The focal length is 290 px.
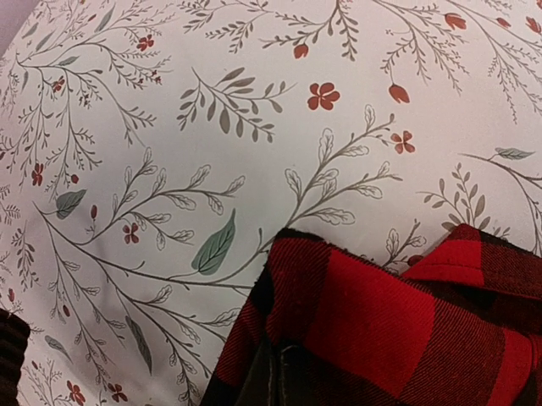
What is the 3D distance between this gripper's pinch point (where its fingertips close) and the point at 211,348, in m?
0.051

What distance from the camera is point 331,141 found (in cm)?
13.2

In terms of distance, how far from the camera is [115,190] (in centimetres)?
15.0

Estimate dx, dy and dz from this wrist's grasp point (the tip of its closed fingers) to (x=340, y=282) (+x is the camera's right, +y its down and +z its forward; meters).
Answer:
(0.023, -0.022, 0.008)

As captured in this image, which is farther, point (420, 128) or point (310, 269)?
point (420, 128)

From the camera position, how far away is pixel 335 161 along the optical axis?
13.1cm

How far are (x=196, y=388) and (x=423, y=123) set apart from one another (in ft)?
0.586

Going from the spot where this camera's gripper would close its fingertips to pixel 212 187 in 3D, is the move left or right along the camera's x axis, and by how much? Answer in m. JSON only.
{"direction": "left", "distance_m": 0.030}

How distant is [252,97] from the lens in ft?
0.468

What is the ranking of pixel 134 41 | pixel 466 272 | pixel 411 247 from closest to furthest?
pixel 466 272, pixel 411 247, pixel 134 41

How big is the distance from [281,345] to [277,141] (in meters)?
0.091

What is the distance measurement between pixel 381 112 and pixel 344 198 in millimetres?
47

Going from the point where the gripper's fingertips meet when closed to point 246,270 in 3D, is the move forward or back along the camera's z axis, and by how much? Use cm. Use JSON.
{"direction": "forward", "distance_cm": 3.7}

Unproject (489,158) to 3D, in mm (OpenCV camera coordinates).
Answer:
(110, -22, 117)

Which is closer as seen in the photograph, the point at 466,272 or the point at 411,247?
the point at 466,272

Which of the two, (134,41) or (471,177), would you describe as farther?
(134,41)

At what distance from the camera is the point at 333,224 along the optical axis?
0.416ft

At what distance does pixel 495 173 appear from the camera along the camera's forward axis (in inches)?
4.53

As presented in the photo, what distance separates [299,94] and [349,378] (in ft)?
0.438

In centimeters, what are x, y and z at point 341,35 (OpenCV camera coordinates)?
(3.8, -9.3, 13.9)

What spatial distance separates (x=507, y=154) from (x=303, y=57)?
0.121 meters

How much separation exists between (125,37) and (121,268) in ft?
0.529

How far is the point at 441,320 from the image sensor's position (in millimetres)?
87

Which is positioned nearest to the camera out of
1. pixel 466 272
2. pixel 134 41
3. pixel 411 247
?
pixel 466 272

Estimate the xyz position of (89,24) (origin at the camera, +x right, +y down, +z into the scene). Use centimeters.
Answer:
(-16.0, -15.5, 18.4)

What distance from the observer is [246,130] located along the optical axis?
0.140 meters

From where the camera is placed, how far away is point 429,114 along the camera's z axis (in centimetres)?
12.5
